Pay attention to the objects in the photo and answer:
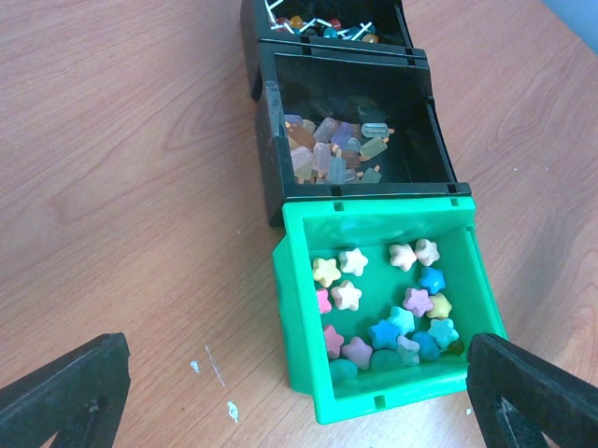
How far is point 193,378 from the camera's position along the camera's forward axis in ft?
0.785

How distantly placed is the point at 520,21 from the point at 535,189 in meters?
0.276

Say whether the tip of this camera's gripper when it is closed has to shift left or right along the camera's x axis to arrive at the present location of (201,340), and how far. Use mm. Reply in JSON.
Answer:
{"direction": "left", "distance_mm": 65}

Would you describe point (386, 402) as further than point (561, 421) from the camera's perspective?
Yes

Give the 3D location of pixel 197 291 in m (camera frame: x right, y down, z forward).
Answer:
(-0.069, 0.047, 0.259)

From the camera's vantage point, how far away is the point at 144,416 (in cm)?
22.4

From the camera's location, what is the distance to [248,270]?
0.901ft

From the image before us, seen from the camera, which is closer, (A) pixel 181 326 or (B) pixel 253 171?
(A) pixel 181 326

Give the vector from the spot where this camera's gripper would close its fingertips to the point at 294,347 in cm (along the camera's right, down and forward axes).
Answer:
(-0.1, 4.6, 14.6)

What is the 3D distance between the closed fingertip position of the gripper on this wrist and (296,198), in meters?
0.132

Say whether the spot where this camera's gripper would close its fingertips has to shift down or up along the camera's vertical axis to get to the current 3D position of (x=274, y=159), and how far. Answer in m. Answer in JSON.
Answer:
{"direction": "up", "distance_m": 0.077}

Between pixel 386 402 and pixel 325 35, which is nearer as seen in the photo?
pixel 386 402

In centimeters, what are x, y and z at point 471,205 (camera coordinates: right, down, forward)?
(12.4, -1.4, 25.7)

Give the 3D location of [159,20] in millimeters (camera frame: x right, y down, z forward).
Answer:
(-124, -187, 329)

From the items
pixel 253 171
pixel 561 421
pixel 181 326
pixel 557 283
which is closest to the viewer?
pixel 561 421

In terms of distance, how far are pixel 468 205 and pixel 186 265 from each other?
205 mm

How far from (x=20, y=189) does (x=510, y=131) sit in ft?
1.568

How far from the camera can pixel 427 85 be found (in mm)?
310

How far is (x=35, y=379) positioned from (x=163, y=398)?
7.22 inches

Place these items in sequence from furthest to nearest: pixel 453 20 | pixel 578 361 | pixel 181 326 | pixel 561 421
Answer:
pixel 453 20 → pixel 578 361 → pixel 181 326 → pixel 561 421

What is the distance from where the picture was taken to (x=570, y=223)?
39.6cm

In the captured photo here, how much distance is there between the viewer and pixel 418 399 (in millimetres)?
197

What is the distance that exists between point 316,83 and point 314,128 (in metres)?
0.048

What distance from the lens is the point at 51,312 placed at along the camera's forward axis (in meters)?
0.228

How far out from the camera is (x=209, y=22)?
1.132 ft

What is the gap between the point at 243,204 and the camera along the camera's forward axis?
0.957ft

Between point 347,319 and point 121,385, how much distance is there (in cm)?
20.8
